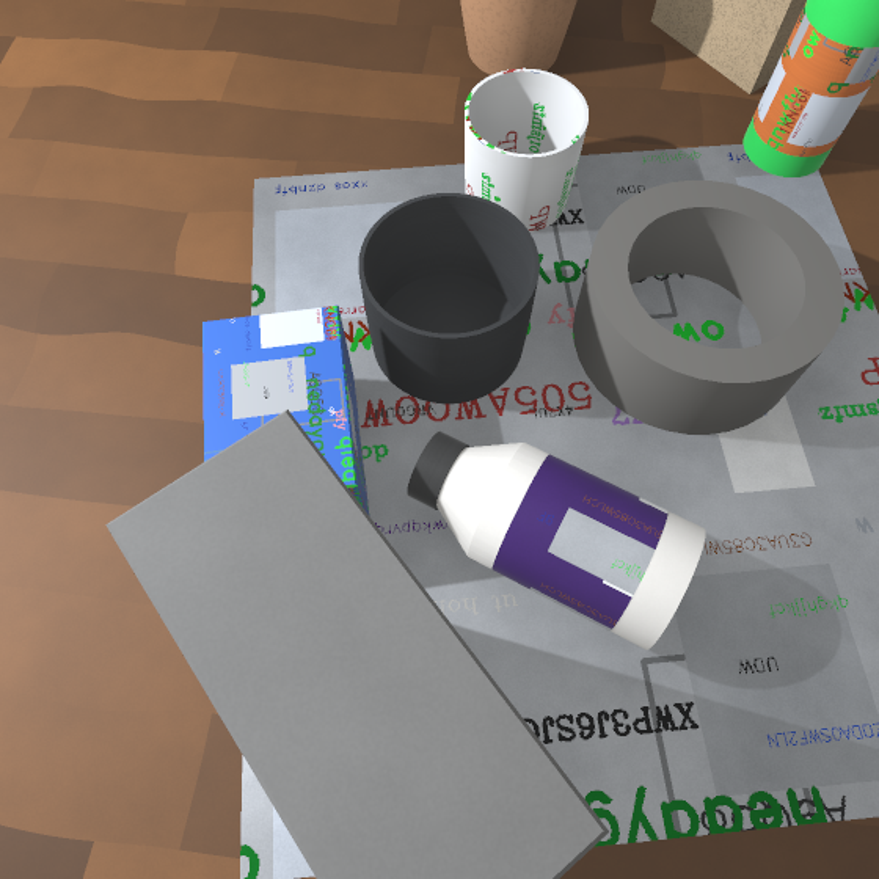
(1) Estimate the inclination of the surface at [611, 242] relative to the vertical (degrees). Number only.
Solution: 90
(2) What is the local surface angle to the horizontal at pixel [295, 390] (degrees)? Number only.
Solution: 0
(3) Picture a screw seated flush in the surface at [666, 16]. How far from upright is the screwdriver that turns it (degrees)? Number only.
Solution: 90
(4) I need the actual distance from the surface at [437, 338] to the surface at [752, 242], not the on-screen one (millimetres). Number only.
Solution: 162
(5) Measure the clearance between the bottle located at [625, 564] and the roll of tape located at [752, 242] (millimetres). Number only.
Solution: 50
